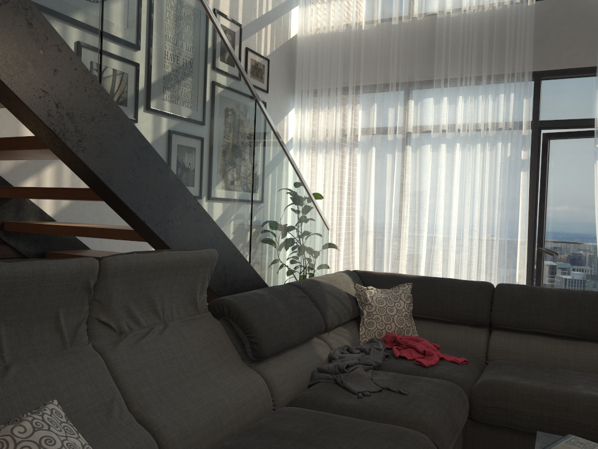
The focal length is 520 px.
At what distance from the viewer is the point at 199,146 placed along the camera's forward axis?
2.38 m

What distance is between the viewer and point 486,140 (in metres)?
4.74

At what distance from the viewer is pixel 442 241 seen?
4.89m

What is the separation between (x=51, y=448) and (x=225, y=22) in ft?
13.0

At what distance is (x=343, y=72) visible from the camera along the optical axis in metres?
5.31

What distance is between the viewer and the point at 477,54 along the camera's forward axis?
15.3ft

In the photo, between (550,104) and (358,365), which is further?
(550,104)

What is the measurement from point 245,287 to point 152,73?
116cm

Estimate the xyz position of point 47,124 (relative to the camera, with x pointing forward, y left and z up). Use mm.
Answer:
(1633, 795, 314)

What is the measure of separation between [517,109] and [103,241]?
353 centimetres

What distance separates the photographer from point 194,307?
7.08 ft

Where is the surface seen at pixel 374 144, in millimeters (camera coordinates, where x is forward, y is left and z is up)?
(5204, -760, 801)

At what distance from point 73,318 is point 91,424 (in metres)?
0.34

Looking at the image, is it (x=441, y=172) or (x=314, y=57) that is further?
(x=314, y=57)

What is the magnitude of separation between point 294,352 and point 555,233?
340cm

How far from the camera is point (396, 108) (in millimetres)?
5114

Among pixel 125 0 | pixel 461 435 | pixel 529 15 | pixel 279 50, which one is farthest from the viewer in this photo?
pixel 279 50

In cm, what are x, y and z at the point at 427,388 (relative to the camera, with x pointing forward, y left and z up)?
(223, -55, -70)

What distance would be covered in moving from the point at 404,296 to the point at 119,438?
207cm

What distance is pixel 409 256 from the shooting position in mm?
4900

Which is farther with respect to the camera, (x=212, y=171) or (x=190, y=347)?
(x=212, y=171)

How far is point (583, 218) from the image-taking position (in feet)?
15.3

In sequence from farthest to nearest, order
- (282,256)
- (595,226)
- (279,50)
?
(279,50), (595,226), (282,256)
